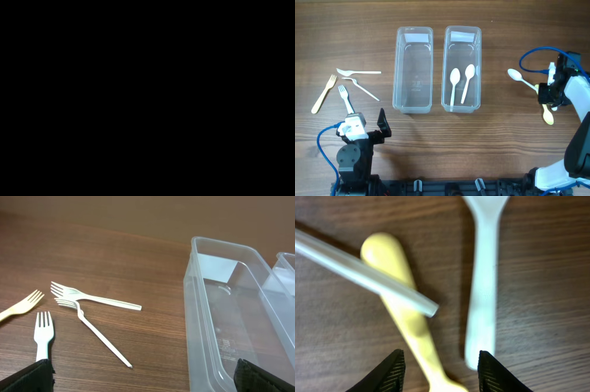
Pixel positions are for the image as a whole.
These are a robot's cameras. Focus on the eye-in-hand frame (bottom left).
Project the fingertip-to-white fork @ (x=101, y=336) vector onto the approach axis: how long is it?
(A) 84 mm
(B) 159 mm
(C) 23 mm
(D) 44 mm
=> (B)
